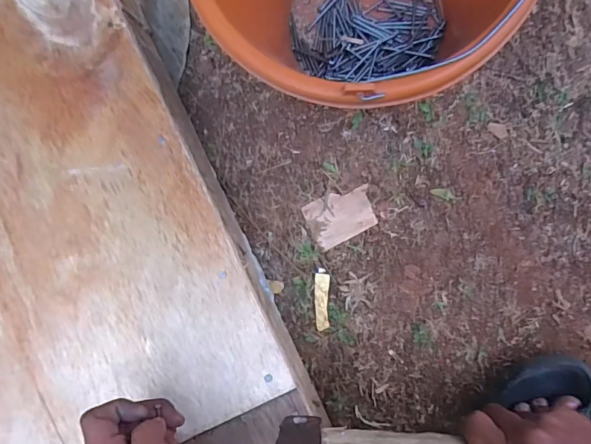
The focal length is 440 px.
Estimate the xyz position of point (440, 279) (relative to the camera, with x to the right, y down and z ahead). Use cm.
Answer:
(14.8, 5.9, 43.2)

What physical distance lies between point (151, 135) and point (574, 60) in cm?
41.6

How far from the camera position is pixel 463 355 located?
422mm

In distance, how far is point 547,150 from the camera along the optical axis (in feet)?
1.38

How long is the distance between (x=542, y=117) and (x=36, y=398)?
1.821 feet

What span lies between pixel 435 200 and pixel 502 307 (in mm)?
127

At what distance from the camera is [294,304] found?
460 mm

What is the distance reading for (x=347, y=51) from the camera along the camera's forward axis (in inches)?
17.52

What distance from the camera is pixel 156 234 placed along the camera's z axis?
41.8 cm

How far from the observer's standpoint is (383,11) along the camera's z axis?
0.45m

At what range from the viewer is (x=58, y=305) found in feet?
1.42

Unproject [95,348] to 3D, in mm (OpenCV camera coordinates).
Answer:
(-182, 118, 421)

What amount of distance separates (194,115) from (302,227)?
0.548 ft

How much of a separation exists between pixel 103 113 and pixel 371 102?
0.27 meters

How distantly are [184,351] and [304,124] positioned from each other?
25.5 cm

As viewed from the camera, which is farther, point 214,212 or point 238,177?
point 238,177

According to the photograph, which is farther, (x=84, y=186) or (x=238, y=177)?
(x=238, y=177)

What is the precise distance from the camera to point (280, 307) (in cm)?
46.3

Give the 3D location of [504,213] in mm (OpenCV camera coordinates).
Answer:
(209, -9, 422)

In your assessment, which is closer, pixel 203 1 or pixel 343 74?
pixel 203 1

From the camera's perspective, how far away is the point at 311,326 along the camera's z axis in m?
0.45
